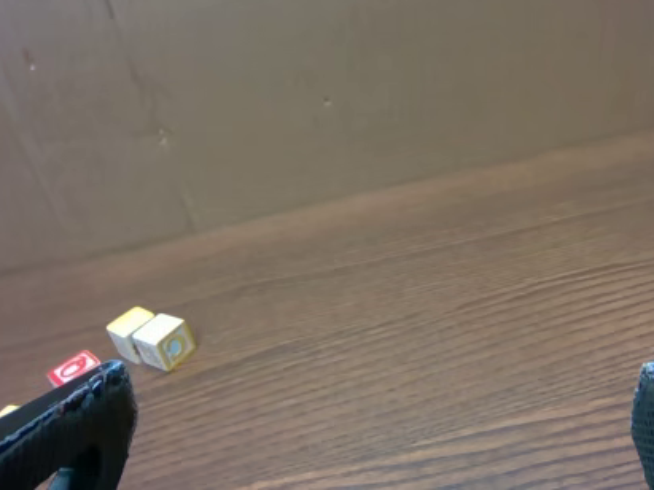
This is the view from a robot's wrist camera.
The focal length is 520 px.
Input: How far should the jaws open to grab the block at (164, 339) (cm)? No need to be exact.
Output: 4cm
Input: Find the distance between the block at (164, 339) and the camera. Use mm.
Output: 396mm
